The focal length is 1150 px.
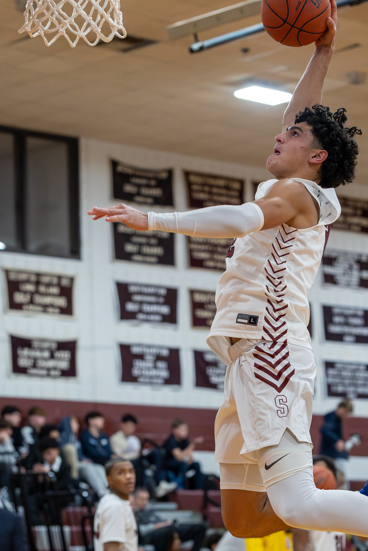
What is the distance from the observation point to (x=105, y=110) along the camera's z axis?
1554cm

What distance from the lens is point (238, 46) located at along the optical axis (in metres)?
13.3

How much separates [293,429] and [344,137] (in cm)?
128

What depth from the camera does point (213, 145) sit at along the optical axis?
17.3 m

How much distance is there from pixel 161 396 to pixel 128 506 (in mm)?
8478

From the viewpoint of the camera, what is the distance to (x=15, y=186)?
1605 cm

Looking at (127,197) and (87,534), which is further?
(127,197)

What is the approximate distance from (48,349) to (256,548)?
22.0 ft

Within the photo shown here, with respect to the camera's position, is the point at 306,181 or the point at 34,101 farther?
the point at 34,101

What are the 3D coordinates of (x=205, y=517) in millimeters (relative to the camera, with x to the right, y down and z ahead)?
(266, 3038, 14325)

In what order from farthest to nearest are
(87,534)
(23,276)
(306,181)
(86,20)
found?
(23,276), (87,534), (86,20), (306,181)

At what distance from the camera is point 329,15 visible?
5.15 metres

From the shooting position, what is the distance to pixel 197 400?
17207mm

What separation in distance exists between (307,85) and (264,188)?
22.9 inches

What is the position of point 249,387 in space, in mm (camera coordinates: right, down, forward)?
(260, 442, 4523)

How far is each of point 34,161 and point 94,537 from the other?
7.47m

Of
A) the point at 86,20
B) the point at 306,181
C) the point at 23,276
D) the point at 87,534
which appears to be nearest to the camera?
the point at 306,181

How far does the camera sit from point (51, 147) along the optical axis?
653 inches

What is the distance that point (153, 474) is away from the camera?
48.6 ft

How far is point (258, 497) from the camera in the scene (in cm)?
464

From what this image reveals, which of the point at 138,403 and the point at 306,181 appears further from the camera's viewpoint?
the point at 138,403

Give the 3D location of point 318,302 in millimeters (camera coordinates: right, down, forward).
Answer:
(2199, 434, 18676)

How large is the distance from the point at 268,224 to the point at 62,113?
11.5 m
